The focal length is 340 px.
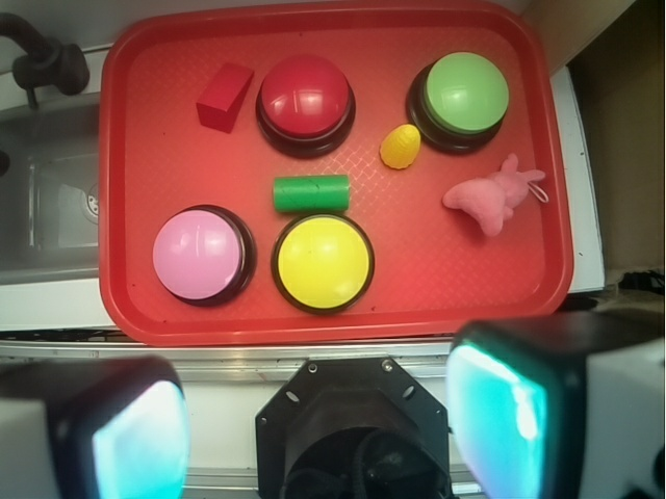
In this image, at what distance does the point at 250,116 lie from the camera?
1.051 feet

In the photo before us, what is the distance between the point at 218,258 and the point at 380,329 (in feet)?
0.482

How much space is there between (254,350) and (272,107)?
21.1 cm

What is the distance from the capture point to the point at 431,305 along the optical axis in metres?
0.302

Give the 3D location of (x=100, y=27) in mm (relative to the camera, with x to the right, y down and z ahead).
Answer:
(-217, -228, 317)

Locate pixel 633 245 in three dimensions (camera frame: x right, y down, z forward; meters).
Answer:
(0.281, -0.008, 0.279)

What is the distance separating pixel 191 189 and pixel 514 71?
1.084ft

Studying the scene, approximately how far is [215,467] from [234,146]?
0.966ft

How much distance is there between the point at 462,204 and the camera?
0.936ft

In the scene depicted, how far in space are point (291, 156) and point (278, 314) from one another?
14.4 cm

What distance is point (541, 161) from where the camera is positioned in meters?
0.305

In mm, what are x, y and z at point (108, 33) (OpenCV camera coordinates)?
(-212, -225, 325)

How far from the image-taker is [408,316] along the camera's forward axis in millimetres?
297

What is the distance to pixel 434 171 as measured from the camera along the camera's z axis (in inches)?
12.22

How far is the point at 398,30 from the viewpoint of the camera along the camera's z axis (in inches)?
12.75

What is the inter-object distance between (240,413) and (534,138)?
0.371m

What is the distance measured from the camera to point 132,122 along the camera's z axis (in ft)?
1.059

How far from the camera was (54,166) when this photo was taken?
33.0cm
